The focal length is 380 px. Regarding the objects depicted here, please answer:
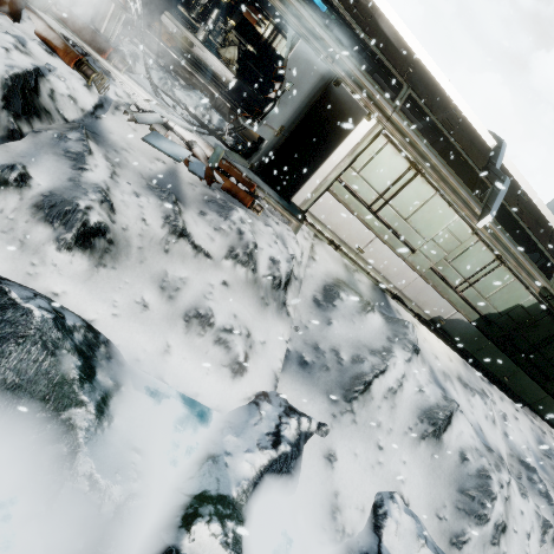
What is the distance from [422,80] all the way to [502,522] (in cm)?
1076

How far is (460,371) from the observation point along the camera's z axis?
11.1m

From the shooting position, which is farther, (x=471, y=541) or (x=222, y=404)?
(x=471, y=541)

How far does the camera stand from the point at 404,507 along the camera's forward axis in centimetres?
642

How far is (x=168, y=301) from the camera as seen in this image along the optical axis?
18.9 ft

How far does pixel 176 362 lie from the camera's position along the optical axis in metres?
5.48

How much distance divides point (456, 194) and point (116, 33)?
333 inches

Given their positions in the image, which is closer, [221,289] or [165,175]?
[221,289]

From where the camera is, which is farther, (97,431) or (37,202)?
(37,202)

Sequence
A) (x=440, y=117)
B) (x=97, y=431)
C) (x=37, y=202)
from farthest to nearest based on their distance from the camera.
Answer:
1. (x=440, y=117)
2. (x=37, y=202)
3. (x=97, y=431)

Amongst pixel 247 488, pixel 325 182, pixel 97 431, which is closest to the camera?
pixel 97 431

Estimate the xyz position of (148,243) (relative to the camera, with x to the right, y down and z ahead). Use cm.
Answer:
(-192, -47, 588)

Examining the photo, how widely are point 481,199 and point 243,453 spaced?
926cm

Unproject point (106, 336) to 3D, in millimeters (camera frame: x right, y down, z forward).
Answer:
(-2256, 813, 5118)

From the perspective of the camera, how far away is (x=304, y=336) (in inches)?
297

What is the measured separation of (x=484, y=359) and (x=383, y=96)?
28.3ft

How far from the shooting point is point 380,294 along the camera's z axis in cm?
1062

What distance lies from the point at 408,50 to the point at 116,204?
876 cm

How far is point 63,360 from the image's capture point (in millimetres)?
4182

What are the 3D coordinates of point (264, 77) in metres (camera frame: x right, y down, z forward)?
(-0.47, -7.90, 16.02)

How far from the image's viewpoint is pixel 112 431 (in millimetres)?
4321

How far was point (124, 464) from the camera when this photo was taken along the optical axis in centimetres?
417

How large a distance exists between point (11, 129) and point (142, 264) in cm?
246
